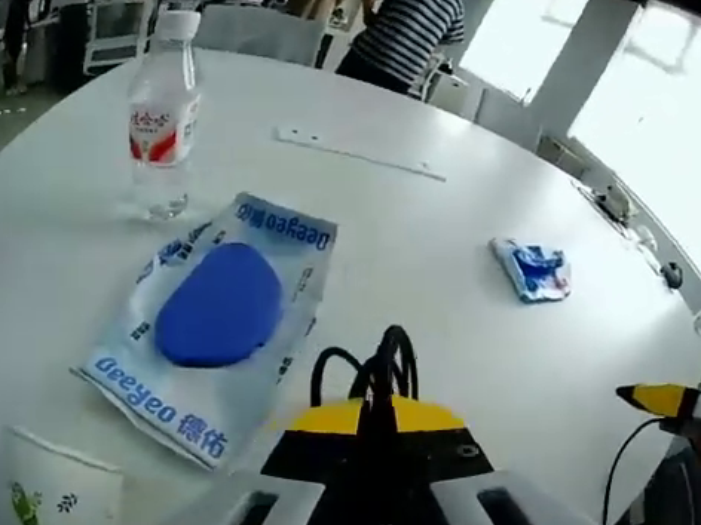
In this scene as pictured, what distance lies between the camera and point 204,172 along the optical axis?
0.310 metres

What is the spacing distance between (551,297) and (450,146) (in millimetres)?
459

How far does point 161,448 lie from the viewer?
0.130m

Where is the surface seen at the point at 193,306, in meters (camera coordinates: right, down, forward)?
(-0.107, 0.029, 0.192)

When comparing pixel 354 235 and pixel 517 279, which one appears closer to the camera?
pixel 354 235

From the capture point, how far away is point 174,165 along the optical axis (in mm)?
209

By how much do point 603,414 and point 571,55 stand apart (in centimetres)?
333.6

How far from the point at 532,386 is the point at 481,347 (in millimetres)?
69

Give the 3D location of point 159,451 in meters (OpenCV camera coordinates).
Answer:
(-0.111, 0.106, 0.129)

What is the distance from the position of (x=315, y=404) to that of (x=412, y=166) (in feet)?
1.387

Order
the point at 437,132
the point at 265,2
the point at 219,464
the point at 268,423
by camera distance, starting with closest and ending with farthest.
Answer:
the point at 219,464, the point at 268,423, the point at 437,132, the point at 265,2

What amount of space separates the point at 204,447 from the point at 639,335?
706 mm

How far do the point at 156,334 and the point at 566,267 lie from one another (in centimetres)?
51.2

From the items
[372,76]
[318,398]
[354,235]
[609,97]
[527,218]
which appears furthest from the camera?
[609,97]

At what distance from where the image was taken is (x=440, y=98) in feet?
9.724

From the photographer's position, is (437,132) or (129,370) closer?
(129,370)

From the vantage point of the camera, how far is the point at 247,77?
0.594 metres

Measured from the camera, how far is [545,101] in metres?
2.334

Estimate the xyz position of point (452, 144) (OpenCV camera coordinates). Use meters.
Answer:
(0.245, -0.290, 0.698)

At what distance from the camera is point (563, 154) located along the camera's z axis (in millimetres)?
1805

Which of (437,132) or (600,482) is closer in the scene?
(600,482)

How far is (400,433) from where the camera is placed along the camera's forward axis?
0.277ft

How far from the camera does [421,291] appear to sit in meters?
0.294
